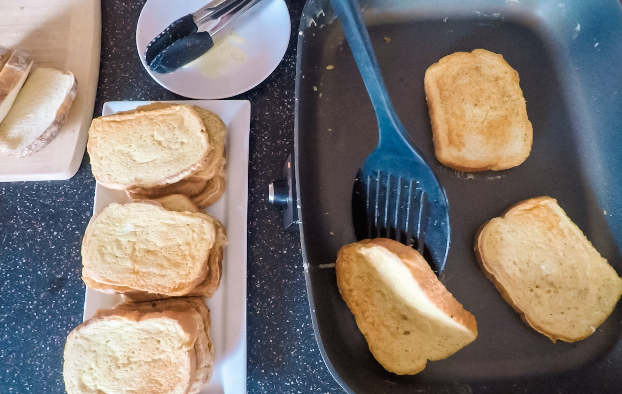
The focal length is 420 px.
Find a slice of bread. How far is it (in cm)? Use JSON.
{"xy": [401, 305], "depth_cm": 35.1}
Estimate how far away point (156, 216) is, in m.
0.362
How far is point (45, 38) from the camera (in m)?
0.426
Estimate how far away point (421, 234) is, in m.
0.358
